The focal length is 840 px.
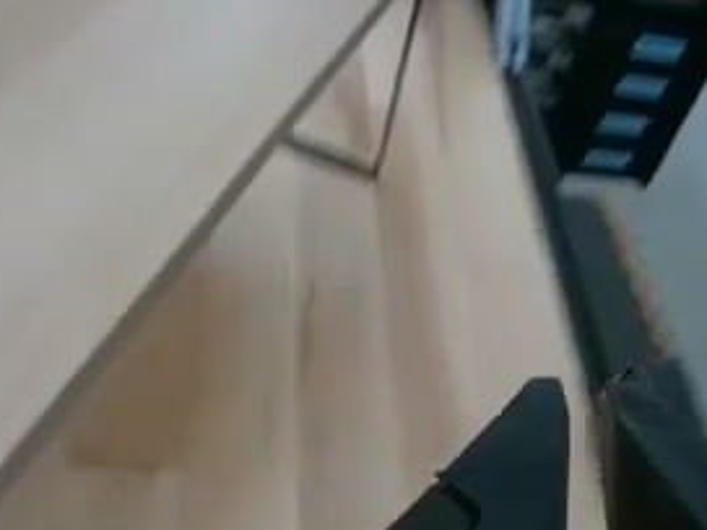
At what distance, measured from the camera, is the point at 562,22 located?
0.671m

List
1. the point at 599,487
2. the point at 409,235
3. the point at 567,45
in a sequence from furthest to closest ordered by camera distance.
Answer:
the point at 567,45, the point at 409,235, the point at 599,487

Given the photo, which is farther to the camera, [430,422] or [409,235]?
[409,235]

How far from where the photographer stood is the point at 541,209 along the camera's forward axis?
49.4cm

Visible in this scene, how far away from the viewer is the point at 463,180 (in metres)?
0.501

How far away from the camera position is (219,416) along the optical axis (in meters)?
0.373

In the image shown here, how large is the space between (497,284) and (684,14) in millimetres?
366

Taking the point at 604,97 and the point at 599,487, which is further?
the point at 604,97

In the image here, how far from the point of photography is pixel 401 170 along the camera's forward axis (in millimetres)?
497

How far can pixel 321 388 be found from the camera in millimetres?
390

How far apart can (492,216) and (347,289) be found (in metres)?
0.105

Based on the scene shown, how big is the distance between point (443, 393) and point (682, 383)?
111mm

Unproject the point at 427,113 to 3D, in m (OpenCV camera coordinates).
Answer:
(0.049, -0.097, 0.538)

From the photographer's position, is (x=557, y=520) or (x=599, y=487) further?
(x=599, y=487)

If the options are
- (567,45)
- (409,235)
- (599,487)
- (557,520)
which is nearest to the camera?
(557,520)

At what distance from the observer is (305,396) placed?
0.385 metres

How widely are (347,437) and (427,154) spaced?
0.203m

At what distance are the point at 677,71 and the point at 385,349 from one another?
44.6cm

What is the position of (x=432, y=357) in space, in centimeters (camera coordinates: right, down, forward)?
(3.9, 4.5, 40.9)

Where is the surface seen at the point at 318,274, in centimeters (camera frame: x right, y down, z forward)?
(-1.6, 0.5, 43.5)

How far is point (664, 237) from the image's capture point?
1688 millimetres

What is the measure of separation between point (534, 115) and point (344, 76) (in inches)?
5.01

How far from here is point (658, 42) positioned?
68.2 centimetres
